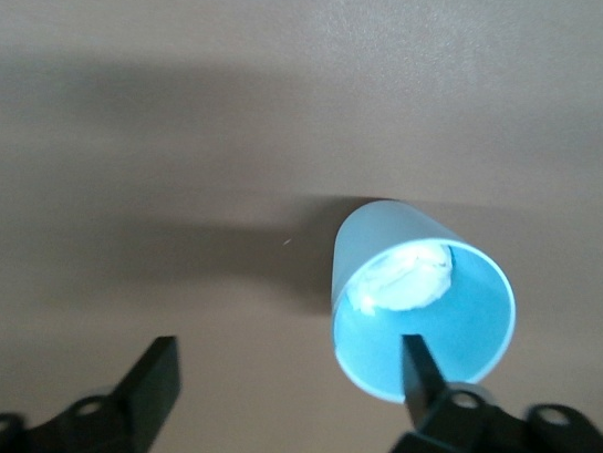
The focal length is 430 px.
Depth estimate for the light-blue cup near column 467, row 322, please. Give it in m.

0.208

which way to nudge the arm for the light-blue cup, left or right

right

